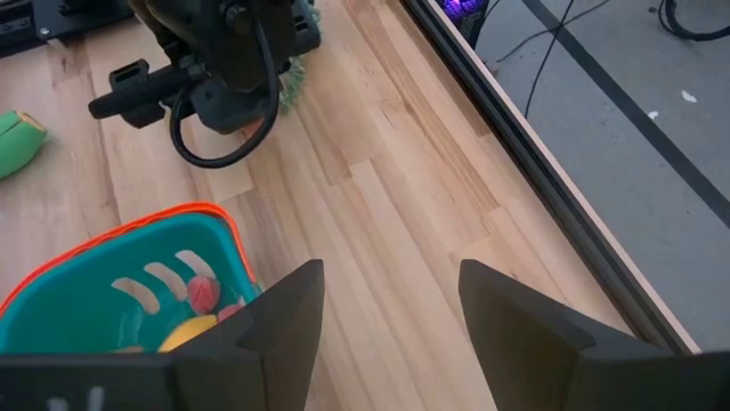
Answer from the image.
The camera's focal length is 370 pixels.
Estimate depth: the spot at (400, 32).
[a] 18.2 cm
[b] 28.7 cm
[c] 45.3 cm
c
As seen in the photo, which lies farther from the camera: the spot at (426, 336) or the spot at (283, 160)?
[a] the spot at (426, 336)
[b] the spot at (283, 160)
b
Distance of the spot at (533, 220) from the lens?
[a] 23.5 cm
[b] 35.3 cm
b
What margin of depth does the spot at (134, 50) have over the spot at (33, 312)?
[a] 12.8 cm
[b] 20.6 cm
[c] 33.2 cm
b
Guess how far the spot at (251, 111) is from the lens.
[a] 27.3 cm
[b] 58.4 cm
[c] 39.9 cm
a
